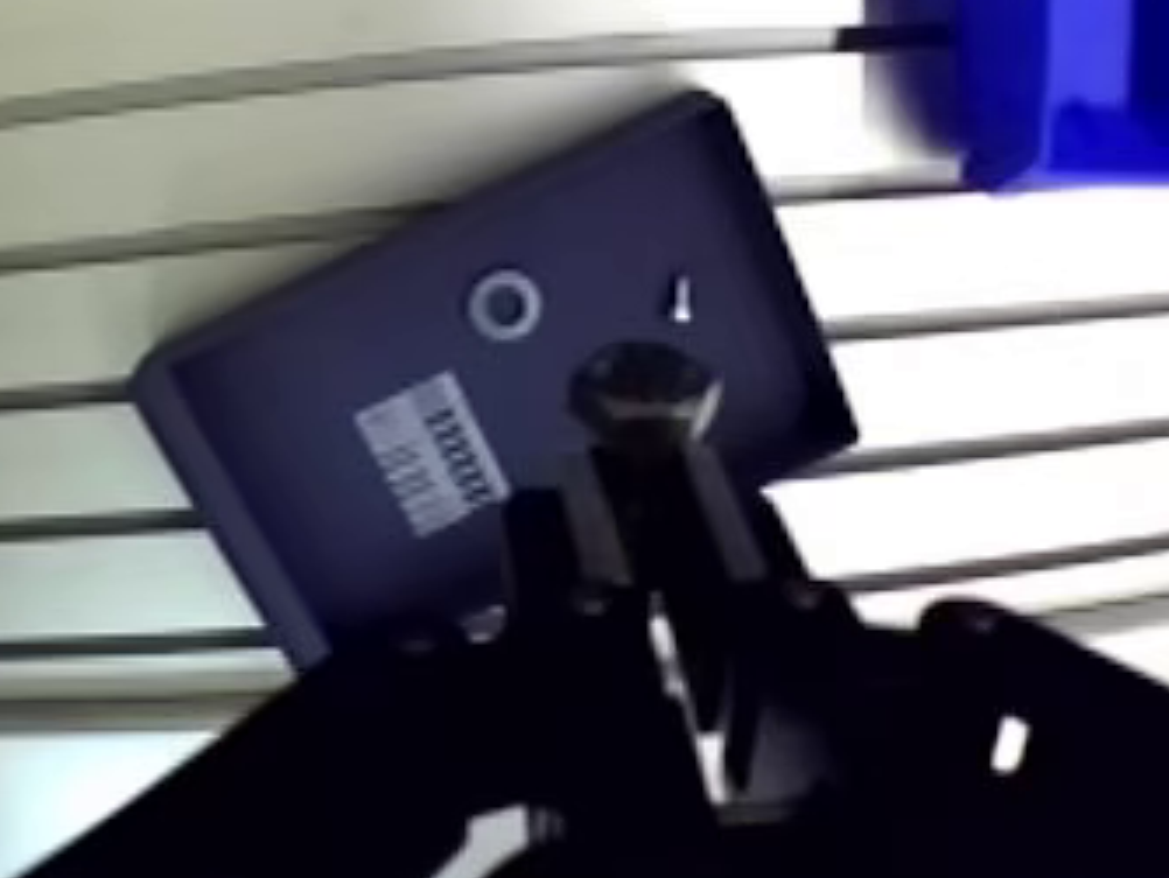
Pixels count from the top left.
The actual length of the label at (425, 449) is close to 2.0 inches.
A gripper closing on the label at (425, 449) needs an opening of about 1.4 inches.
